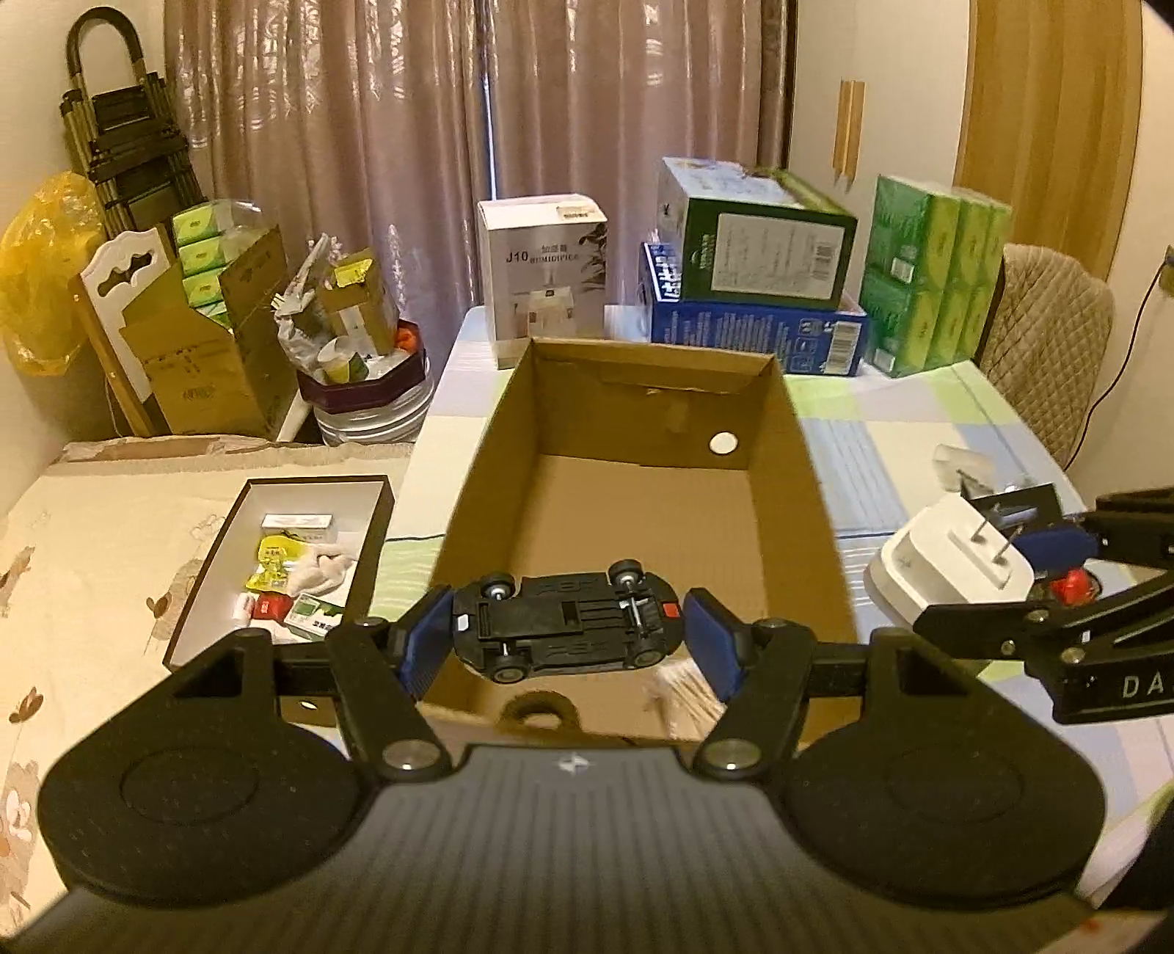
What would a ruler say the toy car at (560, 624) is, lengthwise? 5.9 centimetres.
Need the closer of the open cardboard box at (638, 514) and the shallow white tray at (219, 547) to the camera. The open cardboard box.
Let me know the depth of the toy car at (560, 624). 13.3 centimetres.
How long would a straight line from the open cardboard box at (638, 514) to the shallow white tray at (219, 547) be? 59.1 centimetres.
